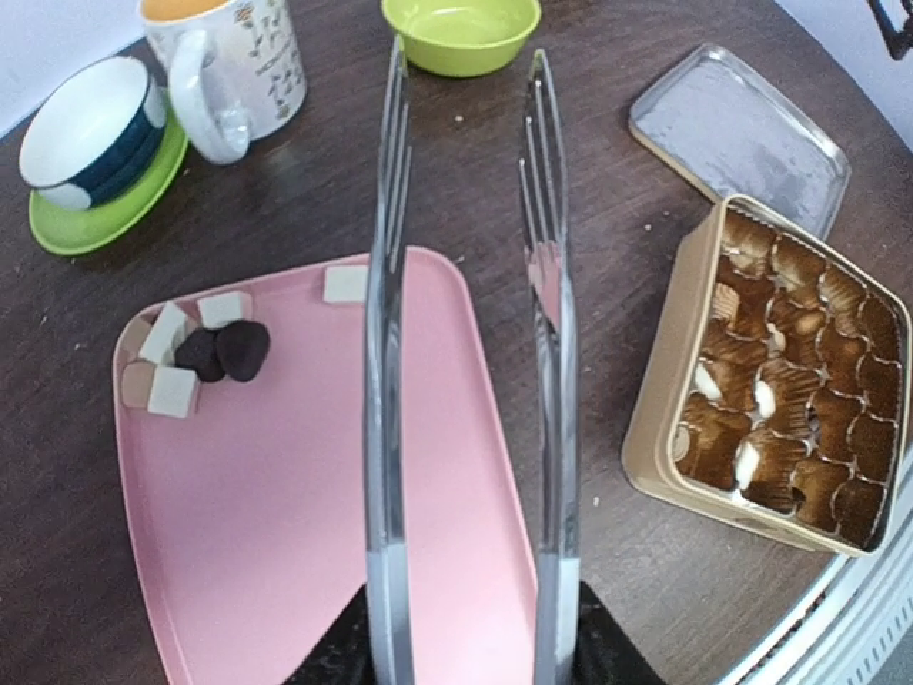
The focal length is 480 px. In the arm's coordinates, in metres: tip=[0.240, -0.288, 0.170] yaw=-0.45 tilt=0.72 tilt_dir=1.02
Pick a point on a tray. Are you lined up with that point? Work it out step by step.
Tray: at (711, 117)
Where the gripper would land, going straight down: (447, 540)
Error right in the image: about 0.213 m
Error up in the image: about 0.314 m
Image right, in the arm's axes = (cos(yaw), sin(yaw)) = (cos(-0.45), sin(-0.45)) = (0.900, -0.435)
Image up, in the arm's axes = (-sin(yaw), cos(yaw)) = (0.435, 0.900)
Move = error right * image right + error up * image up = 0.213 * (0.900, -0.435) + 0.314 * (0.435, 0.900) = (0.328, 0.190) m
Goal = tip + move = (0.240, -0.288) + (0.328, 0.190) = (0.568, -0.098) m
Length of the move = sqrt(0.328^2 + 0.190^2) = 0.379 m
Lined up (within 0.02 m)? 0.379 >= 0.02, so no
